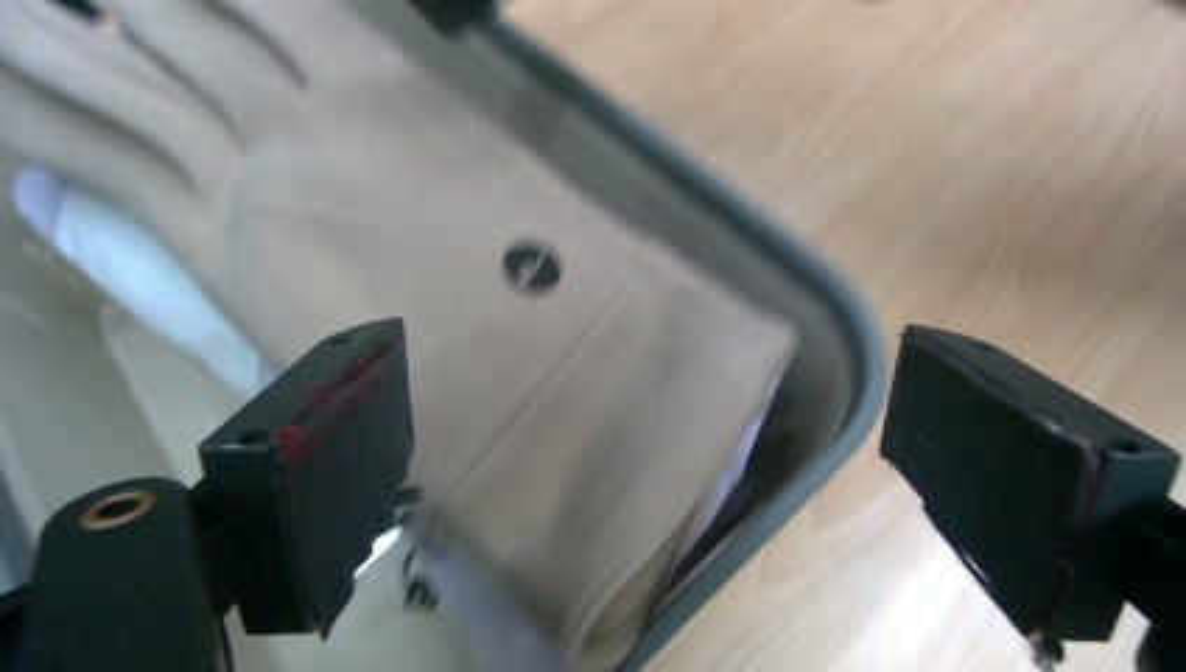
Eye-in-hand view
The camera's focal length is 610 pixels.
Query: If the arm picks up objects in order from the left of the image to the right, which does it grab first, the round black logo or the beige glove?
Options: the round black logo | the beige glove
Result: the beige glove
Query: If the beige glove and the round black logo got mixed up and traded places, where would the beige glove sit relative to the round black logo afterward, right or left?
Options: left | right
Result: right
